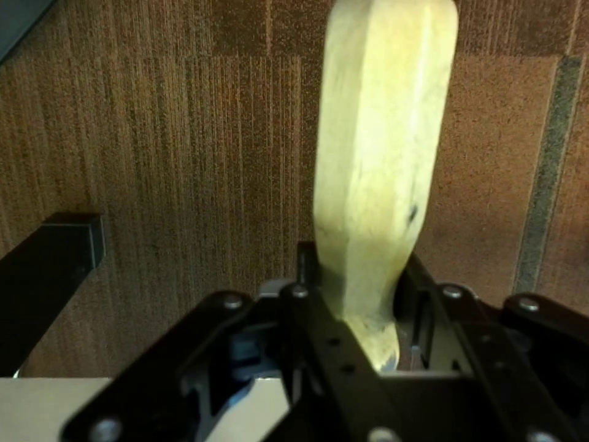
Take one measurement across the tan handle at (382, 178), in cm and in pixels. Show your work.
Real size ~ 3.2 cm
Opposite edges: (316, 169), (429, 186)
Size in the image = sqrt((429 - 316)**2 + (186 - 169)**2) = 114 px
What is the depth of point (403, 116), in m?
0.112
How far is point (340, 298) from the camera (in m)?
0.139
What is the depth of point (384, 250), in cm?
12.9
